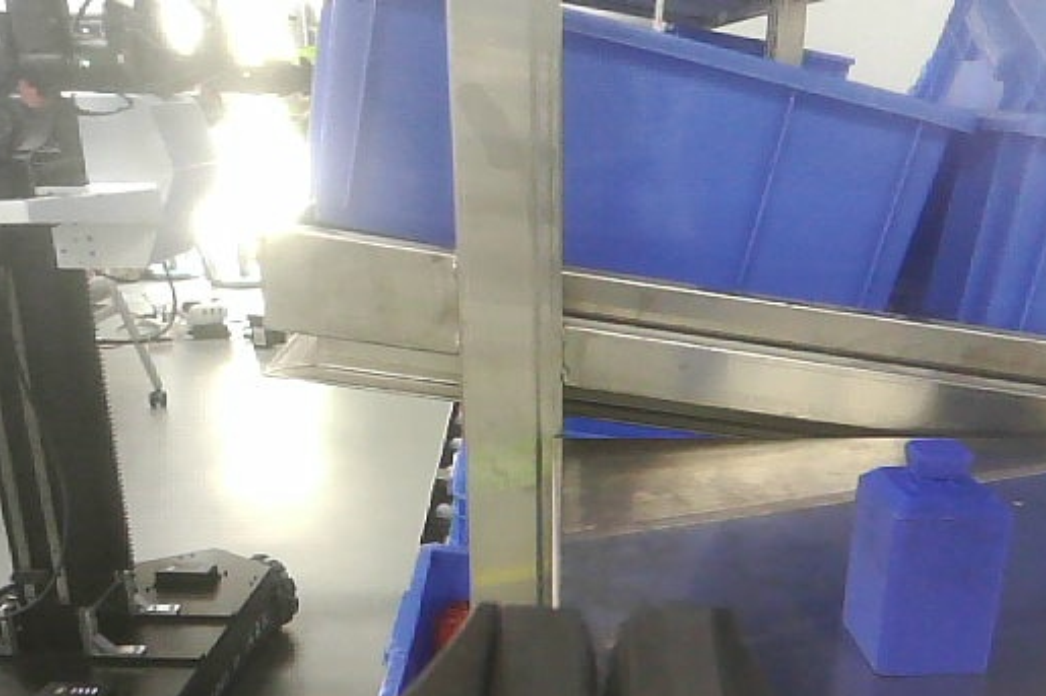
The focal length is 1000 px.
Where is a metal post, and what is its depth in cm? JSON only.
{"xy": [504, 41], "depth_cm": 56.0}
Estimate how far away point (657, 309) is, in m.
0.672
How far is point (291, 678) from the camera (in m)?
1.767
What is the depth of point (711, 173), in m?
0.719
